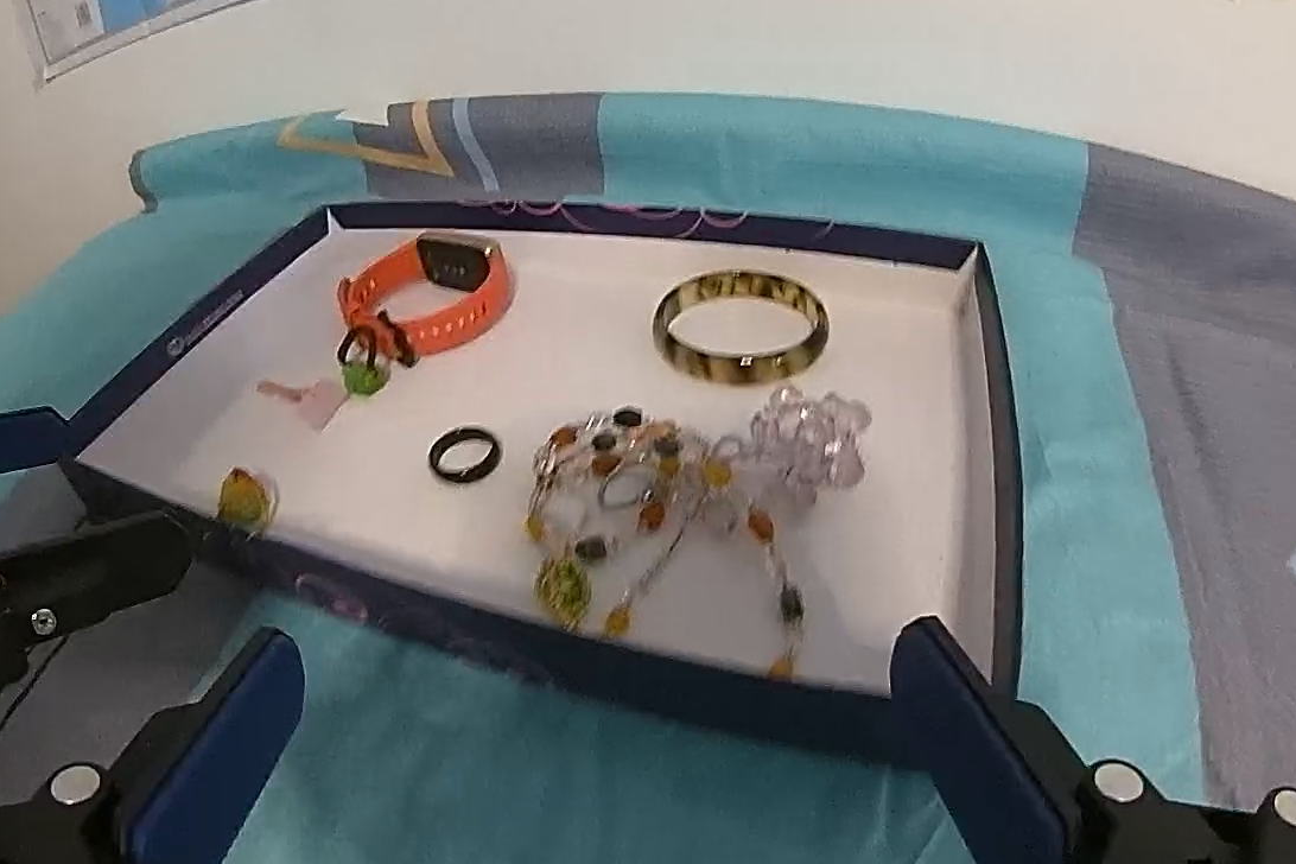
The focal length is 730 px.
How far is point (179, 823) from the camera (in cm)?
6.6
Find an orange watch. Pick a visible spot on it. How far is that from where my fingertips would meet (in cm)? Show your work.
Where the fingertips would meet: pixel (599, 630), depth: about 12.9 cm
Orange watch: pixel (471, 266), depth: about 28.9 cm
Forward = object depth - fingertip depth = 28.9 - 12.9 = 16.0 cm
Right of the fingertips: about -5.1 cm
Down from the fingertips: about -10.3 cm
Total distance = sqrt(forward^2 + right^2 + down^2) = sqrt(16.0^2 + (-5.1)^2 + (-10.3)^2) = 19.7 cm
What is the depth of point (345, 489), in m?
0.220
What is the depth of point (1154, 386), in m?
0.205
